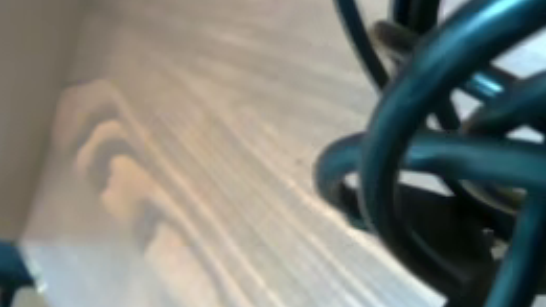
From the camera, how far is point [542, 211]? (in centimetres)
7.2
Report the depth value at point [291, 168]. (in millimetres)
413
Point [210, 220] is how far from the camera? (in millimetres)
484
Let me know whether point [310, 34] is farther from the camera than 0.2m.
Yes
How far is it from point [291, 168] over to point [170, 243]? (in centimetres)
15.4
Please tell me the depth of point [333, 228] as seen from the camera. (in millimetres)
369
